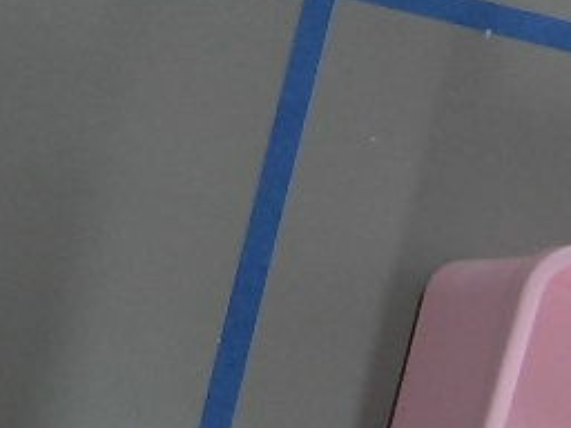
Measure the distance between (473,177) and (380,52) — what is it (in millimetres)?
51

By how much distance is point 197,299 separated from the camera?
336 mm

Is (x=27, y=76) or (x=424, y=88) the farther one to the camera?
(x=424, y=88)

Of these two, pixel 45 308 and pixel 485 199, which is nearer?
pixel 45 308

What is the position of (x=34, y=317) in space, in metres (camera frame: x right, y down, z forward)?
(-0.080, 0.034, 0.327)

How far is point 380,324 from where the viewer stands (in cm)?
34.8

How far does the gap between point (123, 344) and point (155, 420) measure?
2.6cm

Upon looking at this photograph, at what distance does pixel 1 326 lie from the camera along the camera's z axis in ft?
1.069

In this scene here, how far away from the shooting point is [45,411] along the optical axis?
0.329 metres

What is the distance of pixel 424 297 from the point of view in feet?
1.130

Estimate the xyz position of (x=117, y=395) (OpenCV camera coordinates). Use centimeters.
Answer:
(-5.4, 5.8, 33.3)

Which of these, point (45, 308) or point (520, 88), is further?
point (520, 88)

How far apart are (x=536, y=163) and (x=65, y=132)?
0.507 feet

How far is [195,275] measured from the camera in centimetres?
33.6

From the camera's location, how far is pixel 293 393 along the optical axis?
34.3 centimetres

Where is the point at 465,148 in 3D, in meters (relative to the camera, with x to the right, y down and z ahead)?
(0.058, -0.022, 0.350)

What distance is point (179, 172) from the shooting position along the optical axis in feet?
1.095

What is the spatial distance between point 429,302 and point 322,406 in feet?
0.158

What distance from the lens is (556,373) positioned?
0.354 metres

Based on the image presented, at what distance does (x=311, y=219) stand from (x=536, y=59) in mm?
92

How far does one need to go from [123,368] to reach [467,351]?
109 mm
